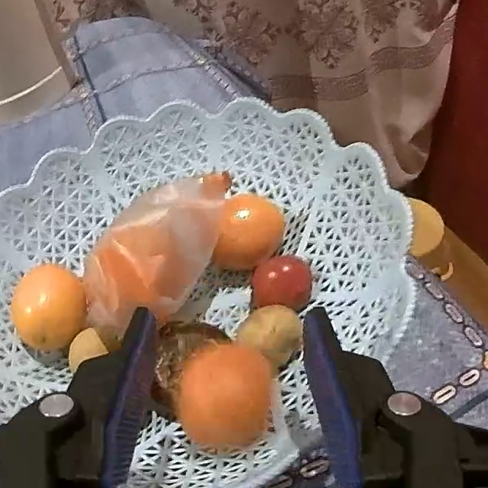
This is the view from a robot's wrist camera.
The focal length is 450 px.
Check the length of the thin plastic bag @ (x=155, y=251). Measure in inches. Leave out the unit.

3.5

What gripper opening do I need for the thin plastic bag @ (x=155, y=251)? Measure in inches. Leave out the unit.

1.8

